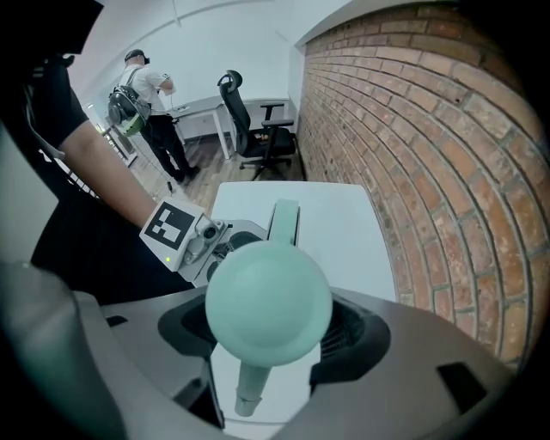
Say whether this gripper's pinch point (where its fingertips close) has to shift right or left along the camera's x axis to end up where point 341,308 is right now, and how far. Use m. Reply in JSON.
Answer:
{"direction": "right", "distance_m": 0.052}

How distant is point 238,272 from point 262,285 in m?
0.014

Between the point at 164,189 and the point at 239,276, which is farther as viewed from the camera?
the point at 164,189

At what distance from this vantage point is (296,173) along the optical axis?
1.527 meters

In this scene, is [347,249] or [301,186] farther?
[301,186]

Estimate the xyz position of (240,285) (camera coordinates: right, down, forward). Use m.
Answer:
(-0.016, 0.032, 0.062)

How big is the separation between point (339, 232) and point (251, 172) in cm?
144.5

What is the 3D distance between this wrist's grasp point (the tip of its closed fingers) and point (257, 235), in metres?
0.103

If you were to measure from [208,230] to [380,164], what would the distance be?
0.569 m

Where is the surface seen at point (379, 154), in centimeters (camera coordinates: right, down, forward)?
(39.6, -25.6, 36.2)

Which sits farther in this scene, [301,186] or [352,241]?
[301,186]

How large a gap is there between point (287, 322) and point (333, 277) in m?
0.326

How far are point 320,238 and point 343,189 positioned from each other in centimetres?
24.5

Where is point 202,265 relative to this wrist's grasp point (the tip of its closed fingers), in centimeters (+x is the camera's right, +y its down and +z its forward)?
(-9.1, 0.5, 5.8)

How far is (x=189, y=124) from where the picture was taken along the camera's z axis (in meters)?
1.752

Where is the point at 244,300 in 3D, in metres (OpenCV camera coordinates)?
(-0.014, 0.040, 0.062)

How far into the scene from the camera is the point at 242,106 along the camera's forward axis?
3.203ft

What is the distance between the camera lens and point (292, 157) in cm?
167.6

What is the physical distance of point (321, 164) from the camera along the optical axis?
0.937 metres

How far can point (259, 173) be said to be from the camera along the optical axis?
1.423 m

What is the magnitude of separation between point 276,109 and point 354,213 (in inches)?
80.15

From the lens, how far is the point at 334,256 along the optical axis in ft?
1.160

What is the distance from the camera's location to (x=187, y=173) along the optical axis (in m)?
1.515

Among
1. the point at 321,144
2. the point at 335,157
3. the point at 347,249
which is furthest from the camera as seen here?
the point at 321,144

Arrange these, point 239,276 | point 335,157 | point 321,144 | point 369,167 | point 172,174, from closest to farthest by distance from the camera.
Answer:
point 239,276 < point 369,167 < point 335,157 < point 321,144 < point 172,174

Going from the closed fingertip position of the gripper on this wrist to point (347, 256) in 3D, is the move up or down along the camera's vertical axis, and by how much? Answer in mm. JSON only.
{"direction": "down", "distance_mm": 46}

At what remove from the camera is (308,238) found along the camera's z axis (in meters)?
0.382
